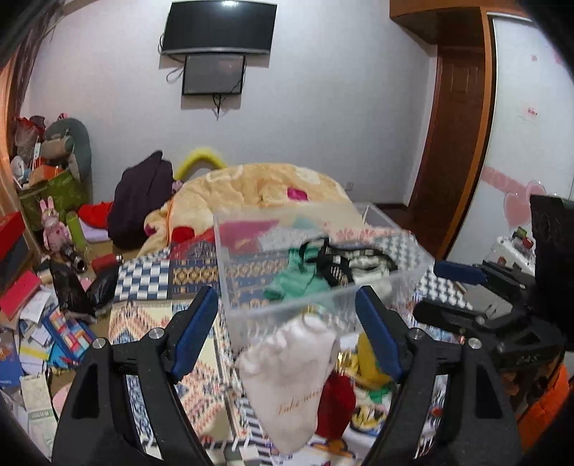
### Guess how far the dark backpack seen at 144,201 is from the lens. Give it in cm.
Approximately 66.4 centimetres

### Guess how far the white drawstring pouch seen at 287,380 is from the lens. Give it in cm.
Approximately 14.9 centimetres

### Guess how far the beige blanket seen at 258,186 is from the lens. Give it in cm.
Approximately 81.4 centimetres

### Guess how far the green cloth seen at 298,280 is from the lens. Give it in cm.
Approximately 25.4 centimetres

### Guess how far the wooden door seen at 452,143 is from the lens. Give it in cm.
Approximately 154.5 centimetres

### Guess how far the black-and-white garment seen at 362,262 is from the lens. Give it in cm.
Approximately 30.5 centimetres

